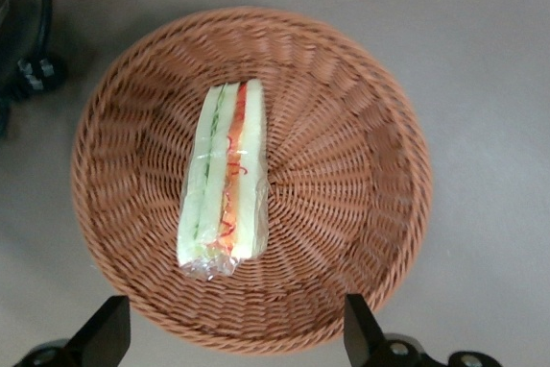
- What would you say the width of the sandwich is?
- 6.2 cm
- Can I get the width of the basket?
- 28.4 cm
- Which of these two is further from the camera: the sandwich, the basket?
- the basket
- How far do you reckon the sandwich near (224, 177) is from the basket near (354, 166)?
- 11.6 cm
